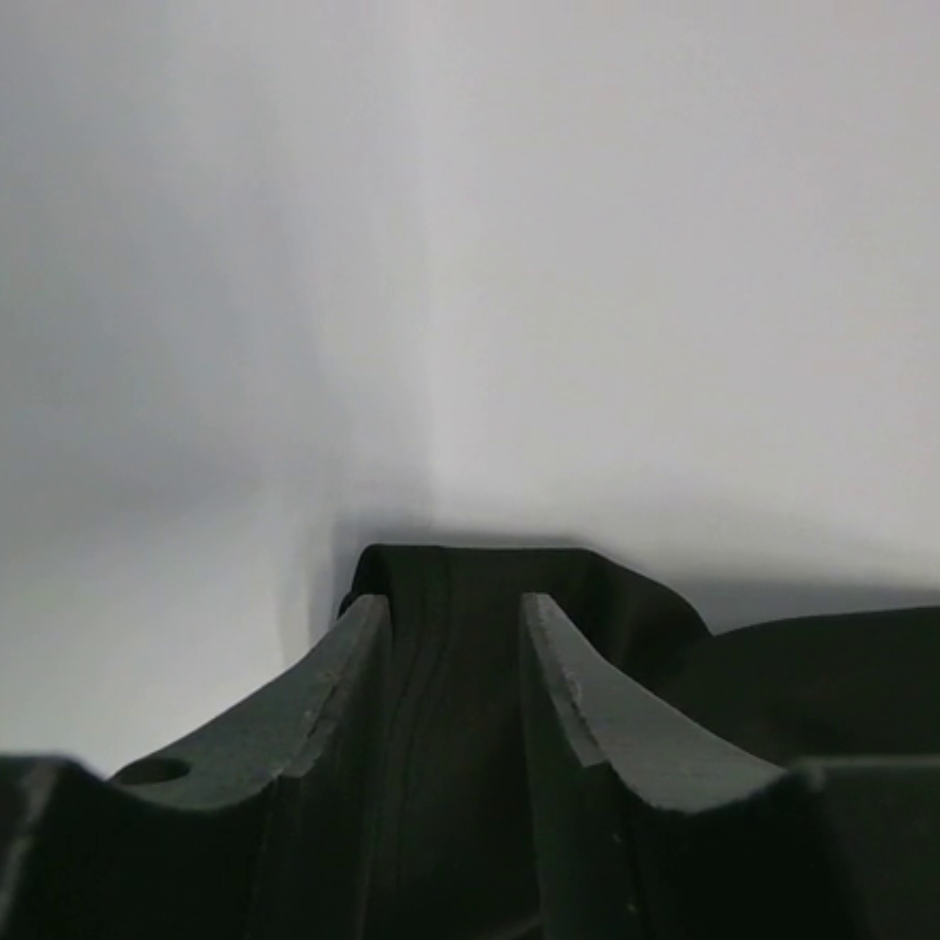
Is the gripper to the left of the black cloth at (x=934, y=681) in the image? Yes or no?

yes

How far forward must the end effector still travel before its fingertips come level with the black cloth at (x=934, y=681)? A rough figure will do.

5cm

